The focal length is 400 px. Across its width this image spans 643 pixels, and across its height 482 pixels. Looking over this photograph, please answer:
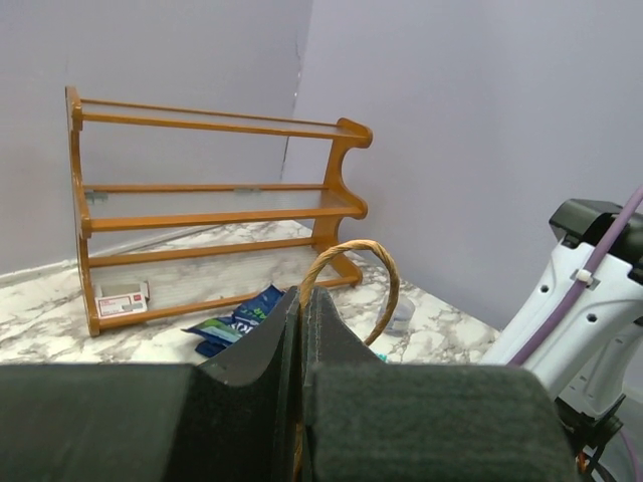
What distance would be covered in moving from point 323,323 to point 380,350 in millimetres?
594

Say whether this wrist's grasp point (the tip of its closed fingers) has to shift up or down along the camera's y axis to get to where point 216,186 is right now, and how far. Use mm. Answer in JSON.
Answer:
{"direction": "up", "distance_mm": 131}

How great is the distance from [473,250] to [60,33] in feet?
2.663

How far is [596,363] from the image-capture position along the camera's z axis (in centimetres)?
39.6

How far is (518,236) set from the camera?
780mm

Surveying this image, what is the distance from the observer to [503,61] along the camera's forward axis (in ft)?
2.372

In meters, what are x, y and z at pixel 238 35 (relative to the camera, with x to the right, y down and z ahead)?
(-0.175, -0.425, 0.789)

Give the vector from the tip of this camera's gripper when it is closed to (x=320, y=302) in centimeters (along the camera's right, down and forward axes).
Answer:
(0.6, -0.1, -2.8)

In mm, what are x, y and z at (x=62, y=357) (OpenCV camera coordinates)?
(-345, 147, 513)

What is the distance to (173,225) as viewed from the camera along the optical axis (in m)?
0.574

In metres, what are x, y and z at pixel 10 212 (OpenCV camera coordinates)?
(-0.485, -0.052, 0.600)

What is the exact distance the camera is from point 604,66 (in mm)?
642

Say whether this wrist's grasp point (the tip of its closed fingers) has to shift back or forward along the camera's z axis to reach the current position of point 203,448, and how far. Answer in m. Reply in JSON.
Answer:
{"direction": "back", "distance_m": 0.113}

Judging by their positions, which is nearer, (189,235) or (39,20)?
(39,20)

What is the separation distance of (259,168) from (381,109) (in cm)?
33.9

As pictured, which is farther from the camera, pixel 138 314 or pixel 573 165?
pixel 573 165

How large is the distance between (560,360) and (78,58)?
2.355 ft

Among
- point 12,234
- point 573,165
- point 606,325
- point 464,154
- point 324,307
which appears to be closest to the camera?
point 324,307

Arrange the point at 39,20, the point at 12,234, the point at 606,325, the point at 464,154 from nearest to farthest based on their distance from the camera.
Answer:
1. the point at 606,325
2. the point at 39,20
3. the point at 12,234
4. the point at 464,154

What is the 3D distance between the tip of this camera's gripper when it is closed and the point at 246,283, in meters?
0.623

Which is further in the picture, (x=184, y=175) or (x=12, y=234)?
(x=184, y=175)

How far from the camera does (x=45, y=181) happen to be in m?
0.621

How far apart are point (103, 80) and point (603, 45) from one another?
813 millimetres

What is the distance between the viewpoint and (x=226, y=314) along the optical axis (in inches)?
25.91

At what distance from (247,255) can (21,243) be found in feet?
1.280

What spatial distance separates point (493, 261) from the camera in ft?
2.684

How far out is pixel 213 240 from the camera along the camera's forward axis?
2.854ft
